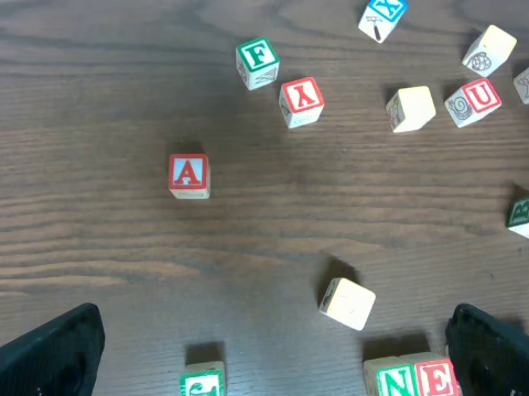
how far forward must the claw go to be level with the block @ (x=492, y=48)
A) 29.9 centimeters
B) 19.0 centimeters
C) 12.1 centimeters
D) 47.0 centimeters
A

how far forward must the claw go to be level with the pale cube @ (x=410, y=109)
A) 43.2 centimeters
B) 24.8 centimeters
B

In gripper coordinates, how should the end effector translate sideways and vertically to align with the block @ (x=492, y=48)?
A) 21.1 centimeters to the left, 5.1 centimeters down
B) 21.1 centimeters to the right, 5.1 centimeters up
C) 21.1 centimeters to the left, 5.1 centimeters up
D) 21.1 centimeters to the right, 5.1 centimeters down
B

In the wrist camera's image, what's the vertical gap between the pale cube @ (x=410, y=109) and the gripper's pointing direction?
0.4 centimeters up.

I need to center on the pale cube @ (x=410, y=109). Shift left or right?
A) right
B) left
A

